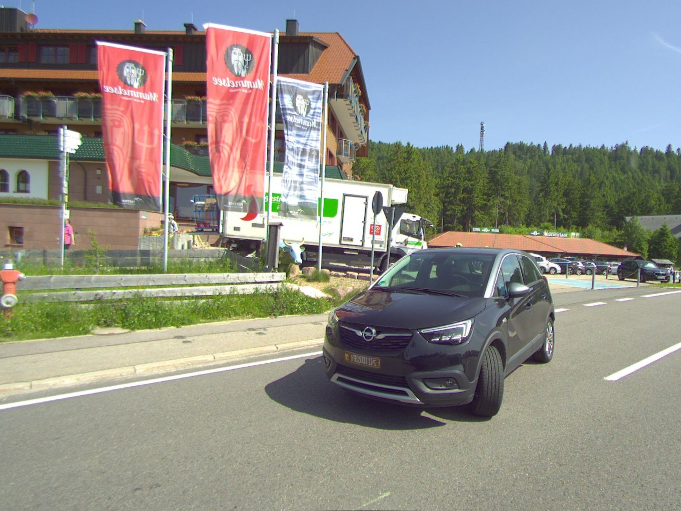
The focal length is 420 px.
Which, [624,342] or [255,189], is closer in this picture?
[624,342]

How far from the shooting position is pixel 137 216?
20.7 m

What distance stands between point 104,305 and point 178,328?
54.8 inches

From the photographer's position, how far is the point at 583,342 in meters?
7.05

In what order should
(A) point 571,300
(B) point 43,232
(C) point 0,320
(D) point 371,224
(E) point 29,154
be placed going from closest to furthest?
(C) point 0,320 < (D) point 371,224 < (A) point 571,300 < (B) point 43,232 < (E) point 29,154

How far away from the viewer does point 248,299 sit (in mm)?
8978

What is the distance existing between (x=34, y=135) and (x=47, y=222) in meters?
6.51

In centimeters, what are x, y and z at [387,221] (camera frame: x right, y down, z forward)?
(154, -108, 1367)

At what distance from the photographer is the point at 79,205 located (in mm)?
20970

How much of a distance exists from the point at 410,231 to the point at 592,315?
27.4 ft

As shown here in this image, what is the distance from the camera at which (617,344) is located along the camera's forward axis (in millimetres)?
6905

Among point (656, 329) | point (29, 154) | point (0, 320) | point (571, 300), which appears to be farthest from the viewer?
point (29, 154)

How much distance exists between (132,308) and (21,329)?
155 centimetres

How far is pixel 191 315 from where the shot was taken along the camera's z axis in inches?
315

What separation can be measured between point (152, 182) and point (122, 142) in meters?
1.14

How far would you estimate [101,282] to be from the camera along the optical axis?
7653 millimetres

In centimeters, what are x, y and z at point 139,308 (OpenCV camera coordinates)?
(-349, 90, 755)

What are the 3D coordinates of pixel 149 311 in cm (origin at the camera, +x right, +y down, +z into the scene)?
(-335, 95, 761)

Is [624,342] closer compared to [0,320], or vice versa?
[0,320]

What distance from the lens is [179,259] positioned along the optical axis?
11700 mm

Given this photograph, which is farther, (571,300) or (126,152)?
(571,300)

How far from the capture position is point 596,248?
248ft

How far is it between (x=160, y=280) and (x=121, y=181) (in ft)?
14.3
